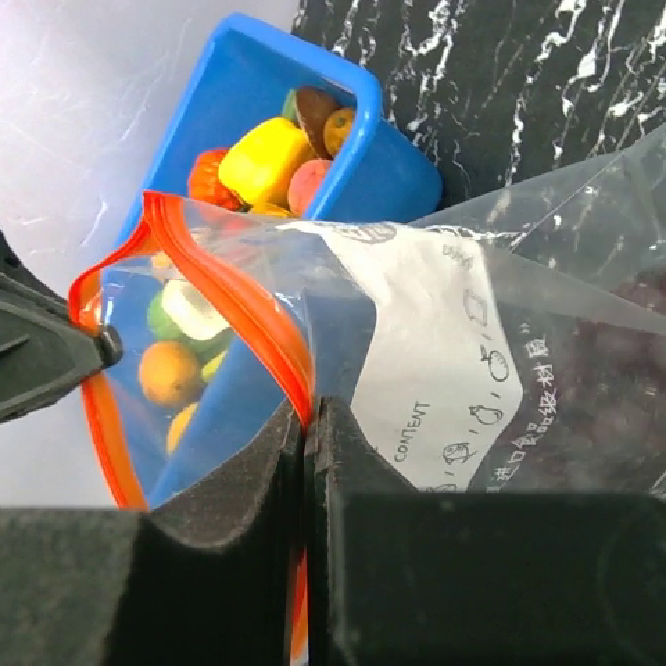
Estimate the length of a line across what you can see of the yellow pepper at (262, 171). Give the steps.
Actual size ≈ 7.9 cm
Edge pixels: (243, 198), (296, 126)
Size in pixels = √((296 - 243)² + (198 - 126)²) = 89 px
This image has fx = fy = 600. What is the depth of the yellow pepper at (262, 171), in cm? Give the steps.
Distance from the camera = focal length × actual size / size in pixels = 600 × 7.9 / 89 = 53.3 cm
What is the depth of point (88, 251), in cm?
67.8
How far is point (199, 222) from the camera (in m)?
0.164
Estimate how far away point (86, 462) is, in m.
0.735
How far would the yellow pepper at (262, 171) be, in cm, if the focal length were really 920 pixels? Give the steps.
Distance from the camera = focal length × actual size / size in pixels = 920 × 7.9 / 89 = 81.7 cm
